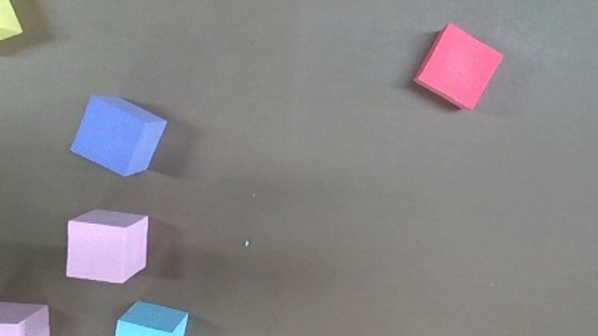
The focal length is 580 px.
**Question:** What's the depth to the light blue block located at x=150, y=330? Round it.
**Answer:** 60 cm.

**Question:** How wide do my fingers need to spread to hold the pink matte foam cube located at x=459, y=65? Round it.
**Answer:** 6 cm.

**Question:** Report the point-to-point distance between the light blue block located at x=150, y=330 and the pink matte foam cube located at x=459, y=65. Round it.
**Answer:** 41 cm.

**Question:** Tell me the distance from the camera to the pink matte foam cube located at x=459, y=65. Round it.
**Answer:** 54 cm.

